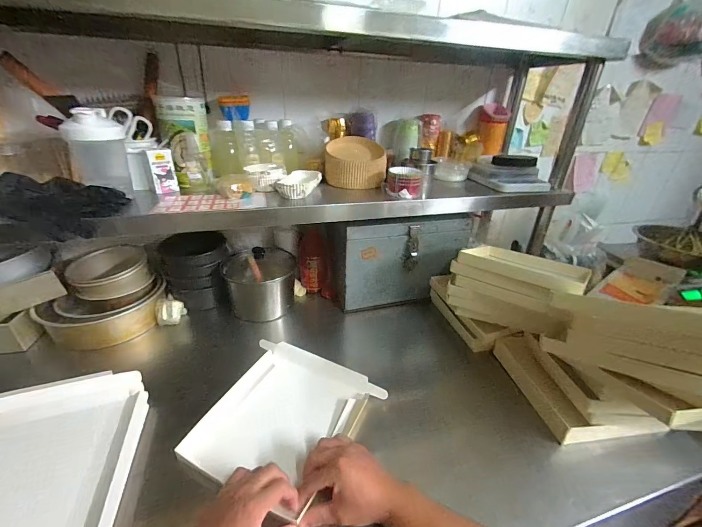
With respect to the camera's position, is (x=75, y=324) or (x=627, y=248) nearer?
(x=75, y=324)

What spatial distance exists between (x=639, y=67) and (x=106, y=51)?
59.72 inches

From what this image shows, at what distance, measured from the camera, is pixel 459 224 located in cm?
81.3

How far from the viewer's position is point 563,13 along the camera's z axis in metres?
0.879

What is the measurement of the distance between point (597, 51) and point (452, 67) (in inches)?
13.02

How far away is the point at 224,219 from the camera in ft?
2.892

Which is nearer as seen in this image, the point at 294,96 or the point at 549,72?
the point at 294,96

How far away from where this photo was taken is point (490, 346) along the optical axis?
2.229 feet

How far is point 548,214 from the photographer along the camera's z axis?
0.858 m

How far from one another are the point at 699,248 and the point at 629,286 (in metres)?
0.194

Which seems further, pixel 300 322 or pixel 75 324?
pixel 300 322

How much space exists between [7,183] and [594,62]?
1.190 m

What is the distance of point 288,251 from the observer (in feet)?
3.013

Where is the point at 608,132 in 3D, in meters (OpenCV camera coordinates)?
(0.895, -0.456, 1.098)

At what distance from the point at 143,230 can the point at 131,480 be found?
22.09 inches

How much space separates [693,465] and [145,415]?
38.41 inches

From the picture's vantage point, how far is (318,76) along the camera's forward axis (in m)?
0.792

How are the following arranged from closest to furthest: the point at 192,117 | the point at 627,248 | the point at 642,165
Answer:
the point at 192,117 < the point at 627,248 < the point at 642,165

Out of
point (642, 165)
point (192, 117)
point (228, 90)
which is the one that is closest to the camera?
point (192, 117)

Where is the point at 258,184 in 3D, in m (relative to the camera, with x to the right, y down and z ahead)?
(-0.204, -0.175, 0.697)

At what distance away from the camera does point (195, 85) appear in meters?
0.727

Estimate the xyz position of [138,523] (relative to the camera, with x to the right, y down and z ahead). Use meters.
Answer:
(-0.303, 0.369, 0.448)

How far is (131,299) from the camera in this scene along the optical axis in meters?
0.754
